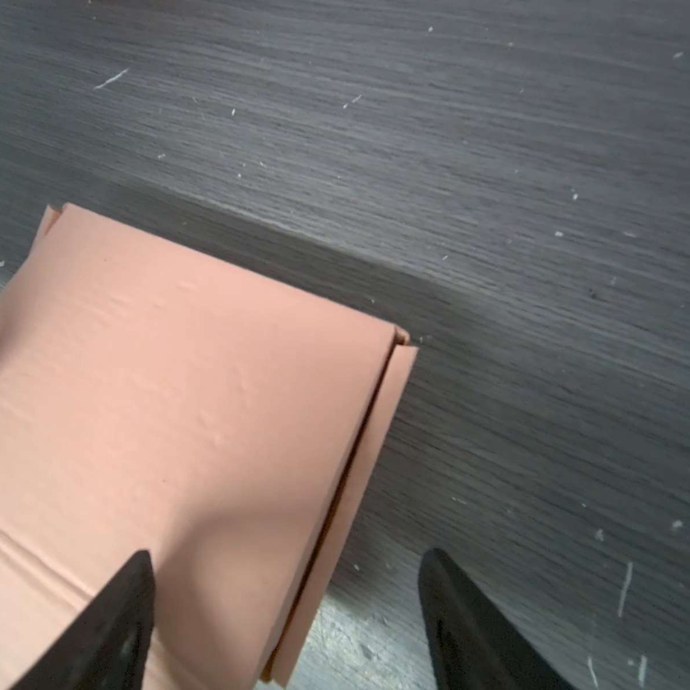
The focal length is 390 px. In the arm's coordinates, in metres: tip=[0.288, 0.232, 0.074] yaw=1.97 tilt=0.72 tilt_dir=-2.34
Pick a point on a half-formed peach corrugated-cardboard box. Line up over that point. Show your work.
Half-formed peach corrugated-cardboard box: pixel (171, 410)
Spot straight below the gripper: (290, 563)
Error right in the image ≈ -0.038 m
Error up in the image ≈ 0.036 m
Image right, in the arm's axes = (cos(yaw), sin(yaw)) = (cos(1.97), sin(1.97)) = (-0.389, 0.921)
Image up, in the arm's axes = (-sin(yaw), cos(yaw)) = (-0.921, -0.389)
Move = error right × image right + error up × image up = -0.038 × (-0.389, 0.921) + 0.036 × (-0.921, -0.389) = (-0.018, -0.049) m
Goal = tip + move = (0.288, 0.232) + (-0.018, -0.049) = (0.270, 0.183) m
Length of the move = √((-0.018)² + (-0.049)²) = 0.052 m
Already lined up (within 0.02 m)? 0.052 ≥ 0.02, so no
